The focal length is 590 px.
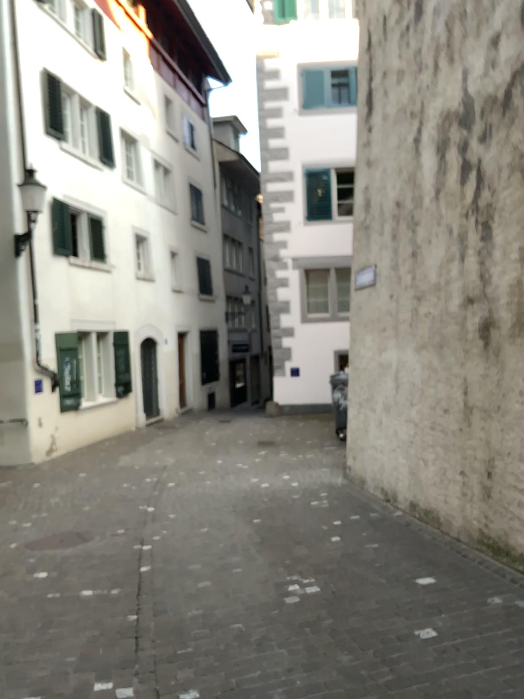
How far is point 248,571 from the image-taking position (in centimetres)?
447

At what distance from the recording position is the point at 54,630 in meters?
3.58

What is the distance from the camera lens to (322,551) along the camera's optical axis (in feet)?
15.6

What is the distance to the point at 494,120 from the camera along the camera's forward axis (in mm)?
4191

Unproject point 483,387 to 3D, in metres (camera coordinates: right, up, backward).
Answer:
(1.65, -0.34, -4.38)

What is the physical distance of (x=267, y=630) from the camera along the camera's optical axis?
3.36m

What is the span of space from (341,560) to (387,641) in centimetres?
141

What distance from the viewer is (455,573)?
159 inches

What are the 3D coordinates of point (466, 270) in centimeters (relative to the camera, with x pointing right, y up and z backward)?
(157, 55, -451)

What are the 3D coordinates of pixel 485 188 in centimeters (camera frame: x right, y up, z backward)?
(162, 111, -426)

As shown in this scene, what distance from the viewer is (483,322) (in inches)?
173

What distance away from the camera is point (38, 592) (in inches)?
171

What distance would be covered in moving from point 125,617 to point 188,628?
50 centimetres

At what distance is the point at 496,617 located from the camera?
3299 mm

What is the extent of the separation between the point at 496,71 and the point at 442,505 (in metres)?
3.33
